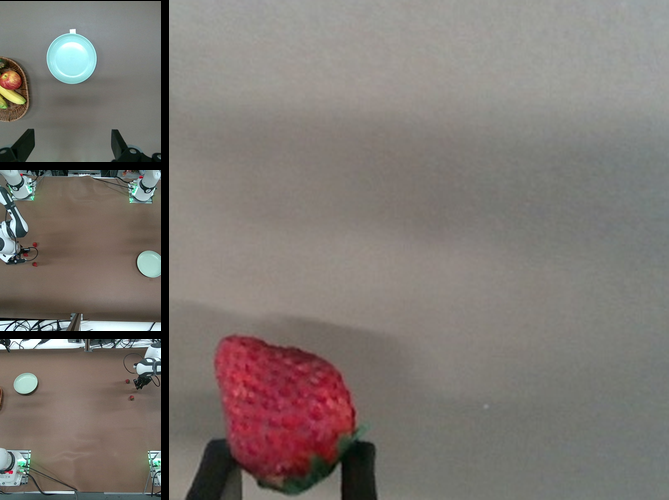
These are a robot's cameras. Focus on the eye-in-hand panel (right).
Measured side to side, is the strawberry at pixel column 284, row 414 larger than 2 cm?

yes

